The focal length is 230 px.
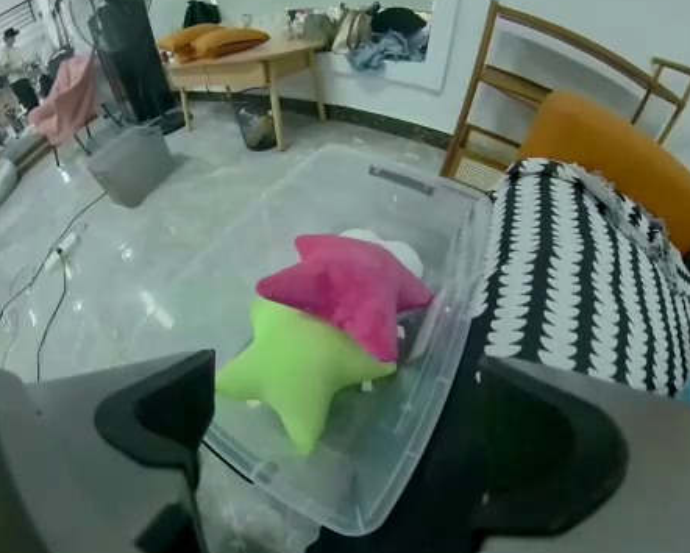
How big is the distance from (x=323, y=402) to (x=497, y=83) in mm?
992

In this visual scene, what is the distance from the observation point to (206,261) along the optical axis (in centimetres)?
39.4

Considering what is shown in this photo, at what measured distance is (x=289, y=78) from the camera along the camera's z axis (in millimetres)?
1143

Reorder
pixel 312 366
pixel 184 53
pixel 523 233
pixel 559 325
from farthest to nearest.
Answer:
pixel 184 53
pixel 312 366
pixel 523 233
pixel 559 325

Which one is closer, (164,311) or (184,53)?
(164,311)

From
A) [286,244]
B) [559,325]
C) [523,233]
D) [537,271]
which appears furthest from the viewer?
[286,244]

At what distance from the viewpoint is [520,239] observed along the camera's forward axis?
316 mm

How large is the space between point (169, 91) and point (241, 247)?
89.10 inches

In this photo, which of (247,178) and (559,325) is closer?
(559,325)

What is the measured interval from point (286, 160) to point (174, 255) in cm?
67.3

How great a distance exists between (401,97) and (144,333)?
4.468ft

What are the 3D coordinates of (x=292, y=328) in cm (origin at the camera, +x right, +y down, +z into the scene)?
(-10.2, 10.3, 45.5)

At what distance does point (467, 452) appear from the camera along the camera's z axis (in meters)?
0.197

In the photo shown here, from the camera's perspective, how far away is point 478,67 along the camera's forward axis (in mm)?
518

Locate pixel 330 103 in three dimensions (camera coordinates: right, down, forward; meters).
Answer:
(-0.092, -1.024, 1.175)

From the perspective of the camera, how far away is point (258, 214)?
460 mm

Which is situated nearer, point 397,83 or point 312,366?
point 312,366

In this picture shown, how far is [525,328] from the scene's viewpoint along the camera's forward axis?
0.240m

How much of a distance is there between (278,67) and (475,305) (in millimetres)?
1192

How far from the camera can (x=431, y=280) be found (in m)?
0.651

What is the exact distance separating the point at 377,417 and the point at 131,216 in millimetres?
1268

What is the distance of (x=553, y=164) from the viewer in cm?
32.8

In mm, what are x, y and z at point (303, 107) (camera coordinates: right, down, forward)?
(-274, -1087, 1270)
